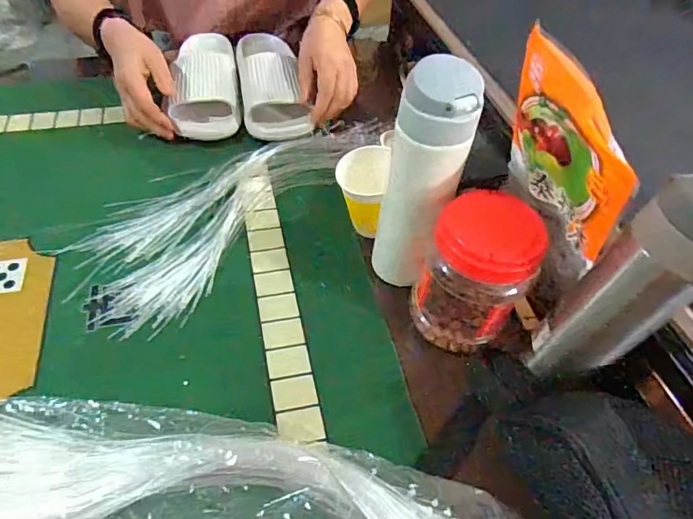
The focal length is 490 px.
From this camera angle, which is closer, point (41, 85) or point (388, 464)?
point (388, 464)

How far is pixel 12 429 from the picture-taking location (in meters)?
0.38

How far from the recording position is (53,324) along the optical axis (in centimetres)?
46.0

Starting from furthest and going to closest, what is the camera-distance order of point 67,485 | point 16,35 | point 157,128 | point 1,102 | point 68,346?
point 16,35
point 1,102
point 157,128
point 68,346
point 67,485

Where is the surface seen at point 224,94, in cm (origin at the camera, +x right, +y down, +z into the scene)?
(-16.3, -22.1, 65.2)

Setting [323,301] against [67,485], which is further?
[323,301]

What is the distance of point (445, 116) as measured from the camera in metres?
0.36

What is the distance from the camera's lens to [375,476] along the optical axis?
1.225 ft

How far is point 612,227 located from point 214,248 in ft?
1.22

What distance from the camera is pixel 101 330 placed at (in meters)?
0.46

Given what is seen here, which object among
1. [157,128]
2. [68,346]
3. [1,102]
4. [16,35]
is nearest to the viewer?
[68,346]

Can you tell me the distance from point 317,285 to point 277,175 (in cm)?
17.1

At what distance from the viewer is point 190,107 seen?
0.63 m

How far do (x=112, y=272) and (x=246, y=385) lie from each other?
0.19 meters

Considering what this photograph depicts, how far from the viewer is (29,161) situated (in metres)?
0.60

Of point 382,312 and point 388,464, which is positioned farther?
point 382,312

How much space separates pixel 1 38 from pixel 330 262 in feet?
6.92

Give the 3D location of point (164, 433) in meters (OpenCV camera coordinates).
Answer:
(-0.148, 0.141, 0.394)

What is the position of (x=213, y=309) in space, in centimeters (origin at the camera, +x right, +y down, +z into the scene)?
(-13.3, 5.0, 48.7)

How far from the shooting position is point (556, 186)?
442 mm

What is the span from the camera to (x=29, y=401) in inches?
15.98

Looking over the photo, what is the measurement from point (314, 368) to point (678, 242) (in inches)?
11.61

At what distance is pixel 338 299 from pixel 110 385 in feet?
0.74
